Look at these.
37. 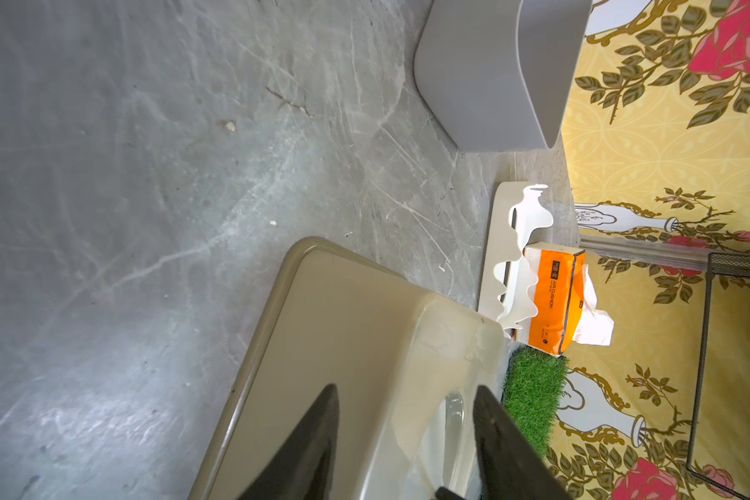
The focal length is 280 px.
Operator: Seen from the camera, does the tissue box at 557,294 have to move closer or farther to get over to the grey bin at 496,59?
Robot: closer
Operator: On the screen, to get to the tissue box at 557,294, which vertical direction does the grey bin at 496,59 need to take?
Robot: down
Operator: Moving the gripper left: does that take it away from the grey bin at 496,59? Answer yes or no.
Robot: yes
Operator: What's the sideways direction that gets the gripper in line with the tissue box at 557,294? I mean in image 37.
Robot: right
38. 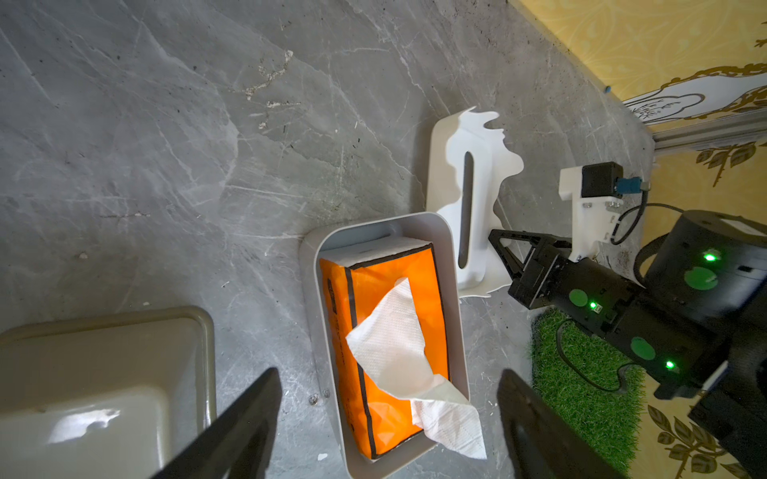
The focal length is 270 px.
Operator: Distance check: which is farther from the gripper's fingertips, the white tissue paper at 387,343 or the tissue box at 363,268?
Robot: the tissue box
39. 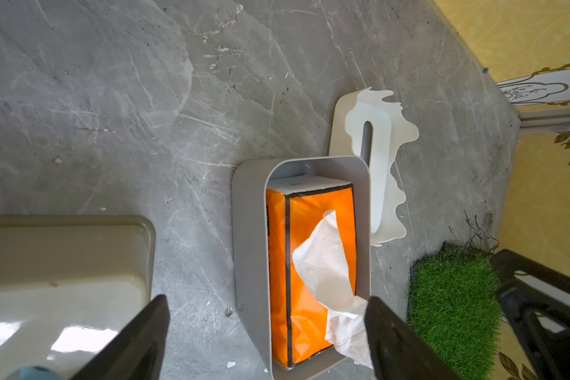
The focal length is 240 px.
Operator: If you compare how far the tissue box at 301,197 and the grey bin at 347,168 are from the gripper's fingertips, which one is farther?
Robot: the grey bin
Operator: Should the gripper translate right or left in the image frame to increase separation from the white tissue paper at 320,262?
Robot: left
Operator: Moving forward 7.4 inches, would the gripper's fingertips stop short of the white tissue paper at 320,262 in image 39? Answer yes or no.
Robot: no
